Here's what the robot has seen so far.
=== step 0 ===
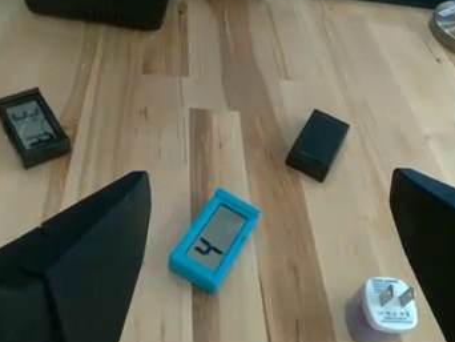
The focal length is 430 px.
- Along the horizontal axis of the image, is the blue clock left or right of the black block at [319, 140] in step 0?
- left
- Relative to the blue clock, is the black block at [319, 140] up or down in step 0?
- up
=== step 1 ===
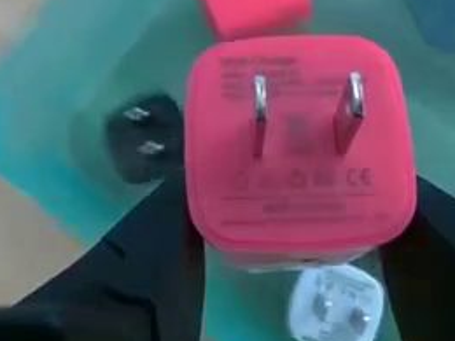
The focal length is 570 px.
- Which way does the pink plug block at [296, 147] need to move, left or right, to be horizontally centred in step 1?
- left
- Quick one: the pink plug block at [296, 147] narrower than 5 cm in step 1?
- yes
